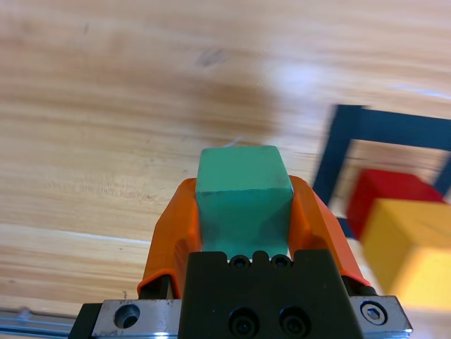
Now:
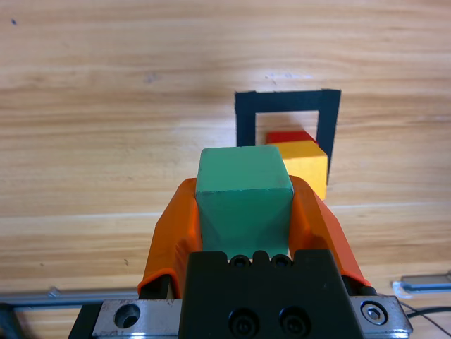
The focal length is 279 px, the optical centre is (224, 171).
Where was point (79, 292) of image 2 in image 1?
[59, 318]
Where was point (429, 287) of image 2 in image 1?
out of view
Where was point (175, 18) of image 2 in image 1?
out of view
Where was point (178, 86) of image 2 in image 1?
[250, 79]
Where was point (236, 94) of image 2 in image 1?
[337, 106]
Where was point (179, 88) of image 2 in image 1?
[251, 82]
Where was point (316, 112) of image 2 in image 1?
[443, 152]
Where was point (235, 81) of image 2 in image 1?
[340, 87]
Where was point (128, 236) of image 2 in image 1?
[133, 266]
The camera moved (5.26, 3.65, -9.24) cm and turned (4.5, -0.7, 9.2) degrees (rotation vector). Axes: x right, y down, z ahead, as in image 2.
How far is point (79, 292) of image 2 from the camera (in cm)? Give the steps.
Same point in image 1: (59, 318)
Lens distortion: small
Without the rotation = (59, 318) rotated by (-4.5, 0.7, -9.2) degrees = (84, 372)
Parallax in y = 372 − 292 = 80 px
Pixels from centre = 372 − 171 = 201 px
Depth = (focal length × move down − pixels from centre × move ahead) / parallax = (279 × 3.65 − 201 × (-9.24)) / 80 = (1018.35 − (-1857.24)) / 80 = 2875.59 / 80 = 35.9 cm
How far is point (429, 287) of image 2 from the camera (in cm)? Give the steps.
Same point in image 1: out of view, so can't triangulate
Depth ≈ 35.6 cm
